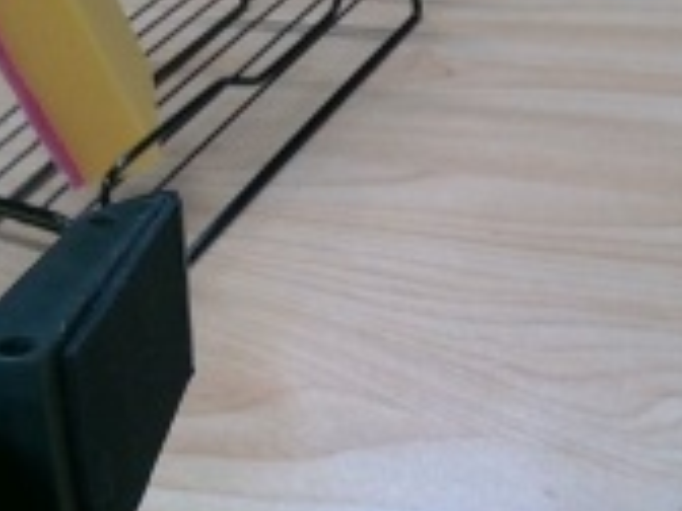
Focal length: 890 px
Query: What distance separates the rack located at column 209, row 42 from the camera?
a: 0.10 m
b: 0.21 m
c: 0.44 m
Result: c
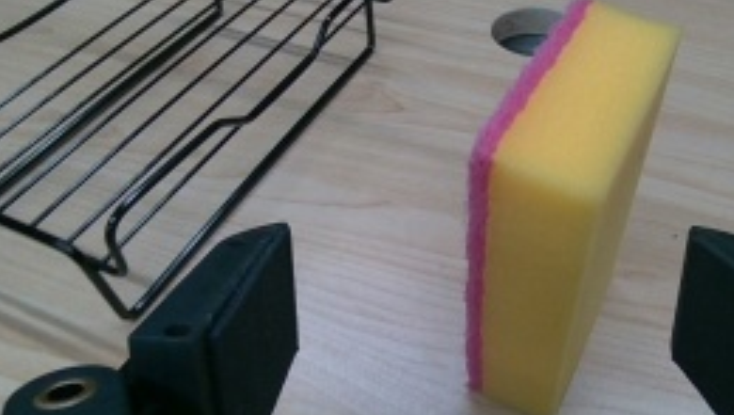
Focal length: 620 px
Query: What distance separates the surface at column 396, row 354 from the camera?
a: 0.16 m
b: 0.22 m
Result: b
